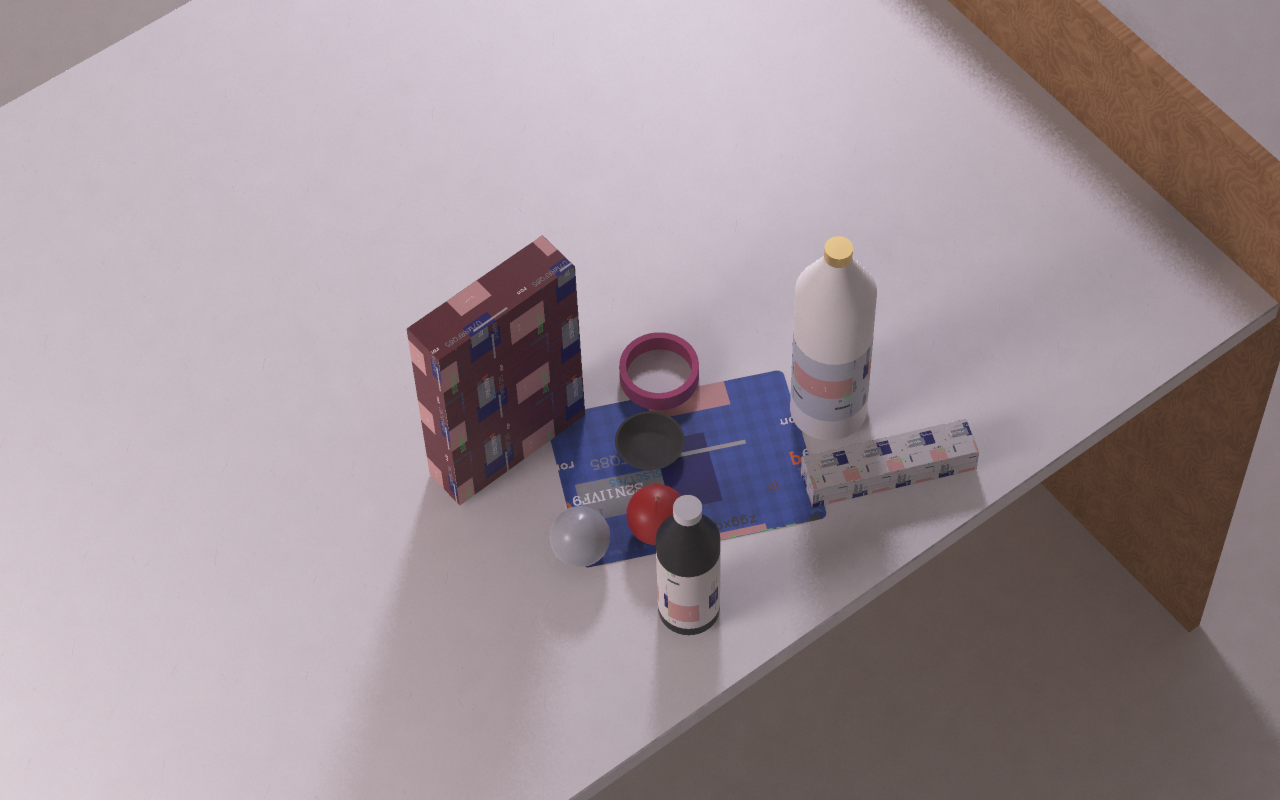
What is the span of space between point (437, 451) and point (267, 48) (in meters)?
0.70

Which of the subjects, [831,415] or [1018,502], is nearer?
[831,415]

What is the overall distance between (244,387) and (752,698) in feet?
3.26

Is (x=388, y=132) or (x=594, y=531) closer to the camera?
(x=594, y=531)

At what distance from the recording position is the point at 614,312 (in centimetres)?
330.9

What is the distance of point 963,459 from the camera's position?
10.345ft

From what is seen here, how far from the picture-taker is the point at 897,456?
123.90 inches

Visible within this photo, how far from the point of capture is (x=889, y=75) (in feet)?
11.46

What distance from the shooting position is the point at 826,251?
2.97m

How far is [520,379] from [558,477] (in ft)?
0.54

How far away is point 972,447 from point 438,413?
60.1 centimetres

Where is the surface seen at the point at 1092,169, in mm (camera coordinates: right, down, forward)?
(546, -278, 3408)

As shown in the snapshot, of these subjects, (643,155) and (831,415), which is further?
(643,155)

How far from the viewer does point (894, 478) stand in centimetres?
314.9

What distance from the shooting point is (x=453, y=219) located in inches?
133.37

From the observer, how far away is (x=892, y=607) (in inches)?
157.01

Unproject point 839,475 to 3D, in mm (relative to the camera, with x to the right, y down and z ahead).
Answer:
(221, 84, 3135)
